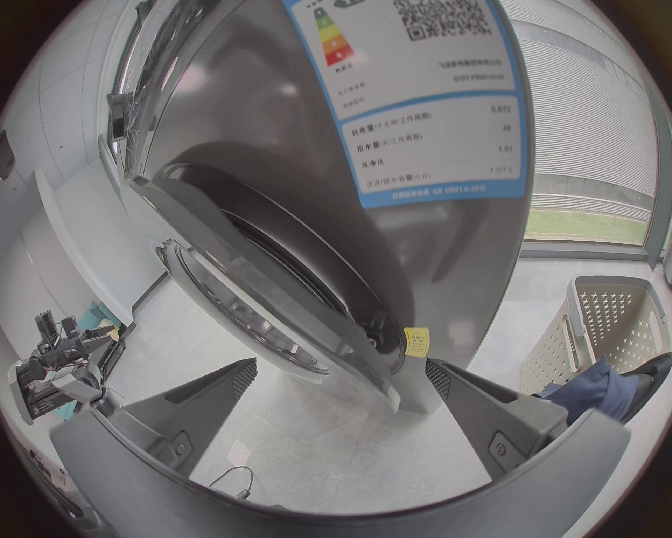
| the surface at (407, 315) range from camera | 11.3 centimeters |
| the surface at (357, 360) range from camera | 8.2 centimeters |
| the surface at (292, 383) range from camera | 62.1 centimeters |
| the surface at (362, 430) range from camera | 42.6 centimeters |
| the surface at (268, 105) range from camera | 5.6 centimeters |
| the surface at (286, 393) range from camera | 59.4 centimeters |
